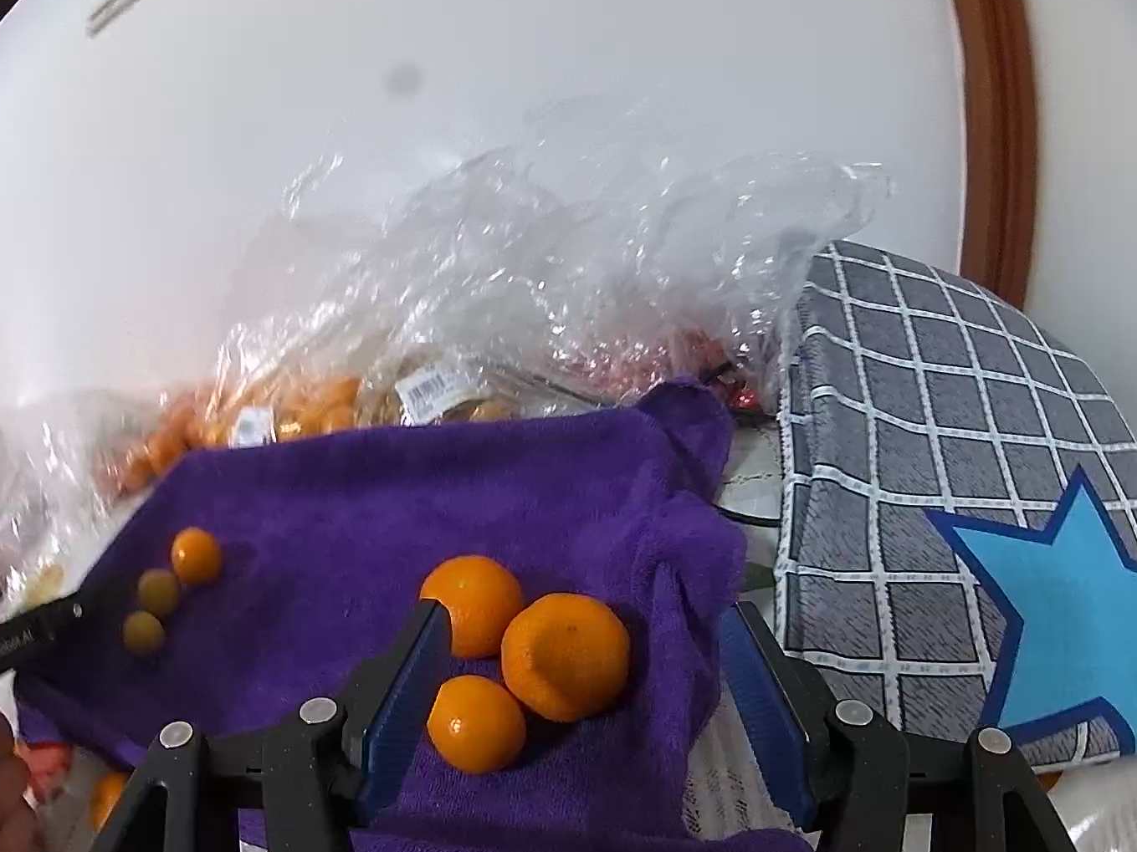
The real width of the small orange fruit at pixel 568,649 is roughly 4.0 cm.
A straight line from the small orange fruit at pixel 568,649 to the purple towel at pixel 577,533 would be 8.4 cm long.
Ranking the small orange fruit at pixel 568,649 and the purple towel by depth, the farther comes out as the purple towel.
